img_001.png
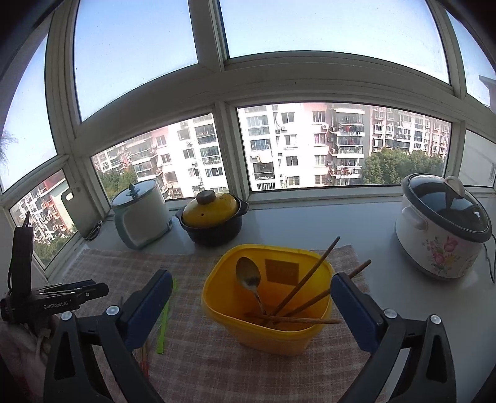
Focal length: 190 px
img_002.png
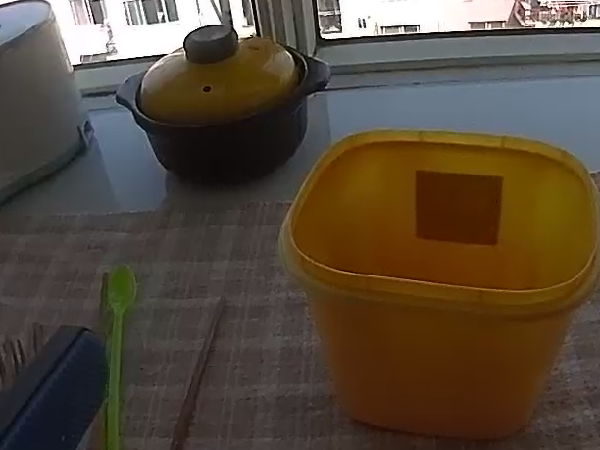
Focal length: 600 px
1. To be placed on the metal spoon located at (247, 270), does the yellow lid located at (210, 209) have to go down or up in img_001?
down
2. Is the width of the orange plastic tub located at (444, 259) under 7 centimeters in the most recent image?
No.
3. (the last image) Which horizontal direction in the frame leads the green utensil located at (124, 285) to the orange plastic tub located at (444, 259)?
right
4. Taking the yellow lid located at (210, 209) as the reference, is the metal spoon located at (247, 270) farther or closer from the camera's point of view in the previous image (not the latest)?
closer
